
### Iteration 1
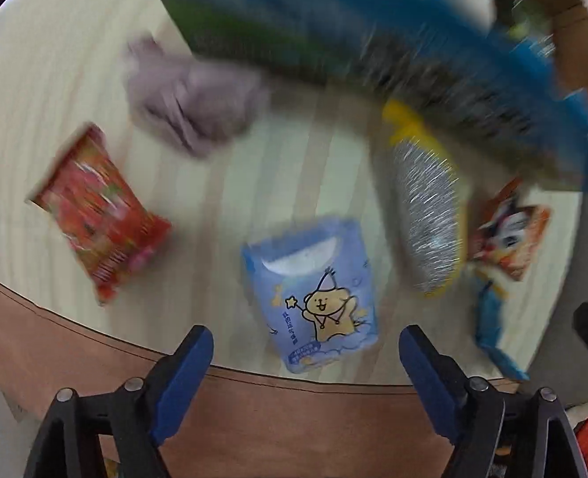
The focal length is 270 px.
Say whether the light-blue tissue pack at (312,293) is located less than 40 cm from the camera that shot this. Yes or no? Yes.

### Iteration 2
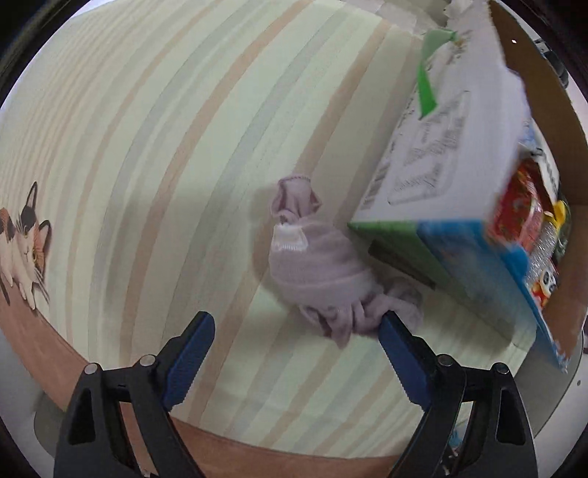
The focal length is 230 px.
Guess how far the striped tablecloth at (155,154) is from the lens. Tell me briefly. About 12.4 cm.

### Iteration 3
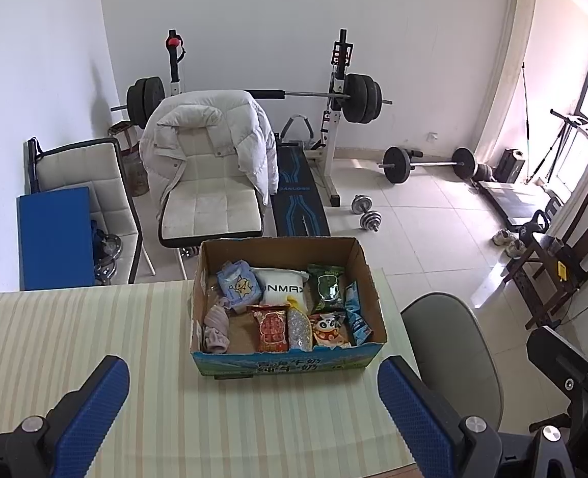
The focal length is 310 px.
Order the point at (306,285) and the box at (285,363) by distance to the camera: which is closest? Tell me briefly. The box at (285,363), it seems.
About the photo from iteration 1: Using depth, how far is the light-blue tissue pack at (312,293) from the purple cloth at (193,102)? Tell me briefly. Somewhere around 15.1 cm.
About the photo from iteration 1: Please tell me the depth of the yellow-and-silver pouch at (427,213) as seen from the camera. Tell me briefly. It's roughly 17.6 cm from the lens.
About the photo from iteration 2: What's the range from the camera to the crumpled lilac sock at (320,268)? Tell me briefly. 10.7 cm from the camera.
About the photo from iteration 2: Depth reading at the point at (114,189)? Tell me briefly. 12.3 cm or so.
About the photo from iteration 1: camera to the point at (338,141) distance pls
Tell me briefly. Looks like 16.8 cm.
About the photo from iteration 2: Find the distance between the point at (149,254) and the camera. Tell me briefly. Maybe 13.2 cm.
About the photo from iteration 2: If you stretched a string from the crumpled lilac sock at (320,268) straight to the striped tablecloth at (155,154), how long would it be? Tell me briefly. It comes to 13.2 cm.
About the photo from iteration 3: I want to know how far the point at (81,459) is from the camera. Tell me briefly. Somewhere near 5.3 cm.
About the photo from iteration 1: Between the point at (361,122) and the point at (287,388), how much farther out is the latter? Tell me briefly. Depth difference is 2.7 cm.
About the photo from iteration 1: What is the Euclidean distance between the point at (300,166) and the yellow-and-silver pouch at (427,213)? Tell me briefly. I get 9.5 cm.
